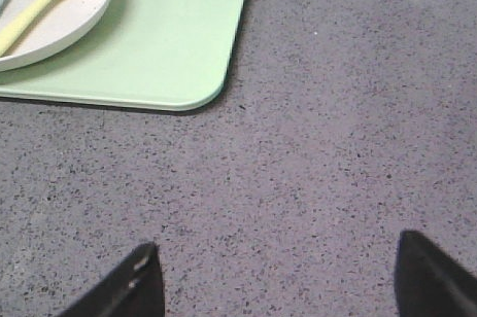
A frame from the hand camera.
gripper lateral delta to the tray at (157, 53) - 4.2 inches left.
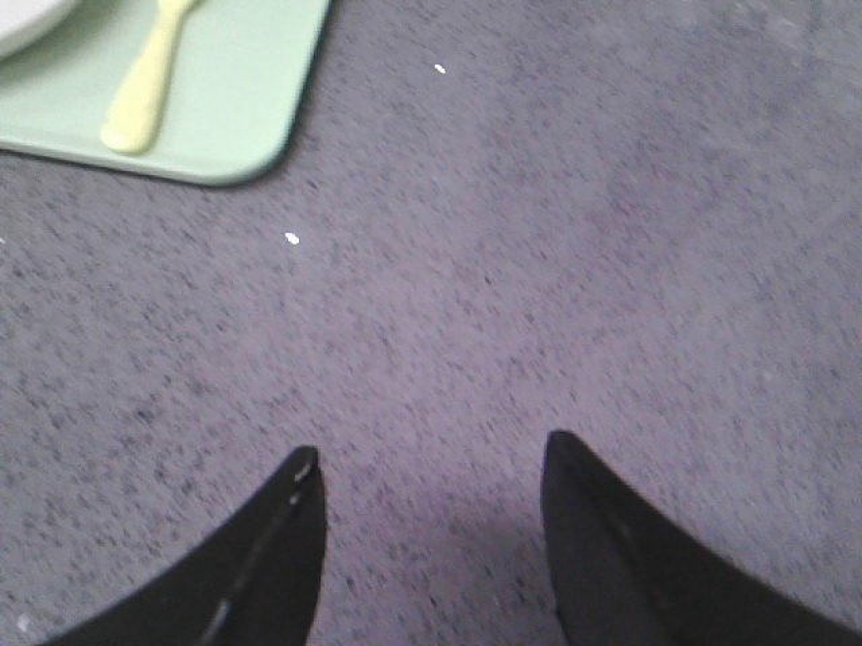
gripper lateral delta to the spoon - 5.8 inches left.
